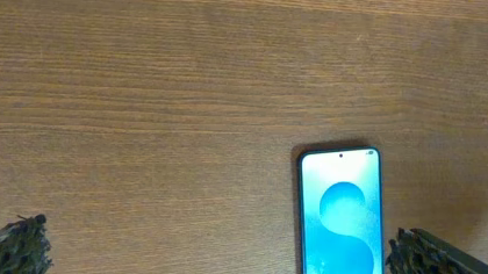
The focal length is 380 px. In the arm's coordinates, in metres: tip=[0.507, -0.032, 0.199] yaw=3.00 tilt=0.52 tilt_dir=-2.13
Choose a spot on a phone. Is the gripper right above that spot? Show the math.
Phone: pixel (338, 171)
Where the gripper would land: (167, 159)
Gap right in the image ≈ 0.144 m
Gap up in the image ≈ -0.012 m
Image right, in the arm's axes = (cos(yaw), sin(yaw)) = (cos(3.00), sin(3.00)) = (-0.990, 0.141)
Image up, in the arm's axes = (-sin(yaw), cos(yaw)) = (-0.141, -0.990)
Move = gap right × image right + gap up × image up = 0.144 × (-0.990, 0.141) + (-0.012) × (-0.141, -0.990) = (-0.141, 0.032) m
New position = tip + move = (0.507, -0.032) + (-0.141, 0.032) = (0.366, 0.000) m
Length of the move = √((-0.141)² + 0.032²) = 0.145 m
Lined up (within 0.02 m)? 0.145 ≥ 0.02, so no
